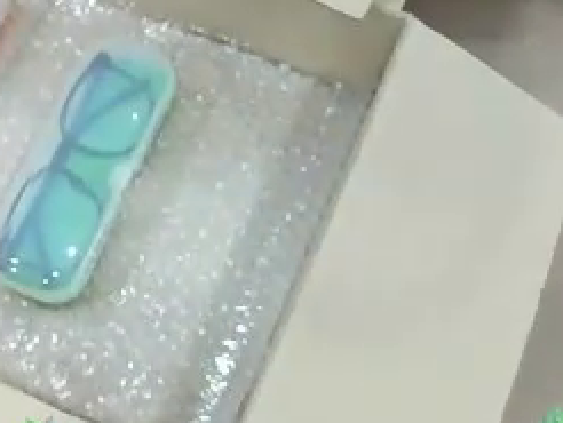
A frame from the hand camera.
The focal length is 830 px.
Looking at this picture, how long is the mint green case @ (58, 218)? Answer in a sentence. Along its longest axis, the mint green case @ (58, 218) measures 161 mm.
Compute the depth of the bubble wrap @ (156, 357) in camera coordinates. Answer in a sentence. From the lens, the bubble wrap @ (156, 357) is about 452 mm away.
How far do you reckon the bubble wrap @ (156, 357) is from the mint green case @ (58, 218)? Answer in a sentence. A string stretched from the bubble wrap @ (156, 357) to the mint green case @ (58, 218) would measure 95 mm.
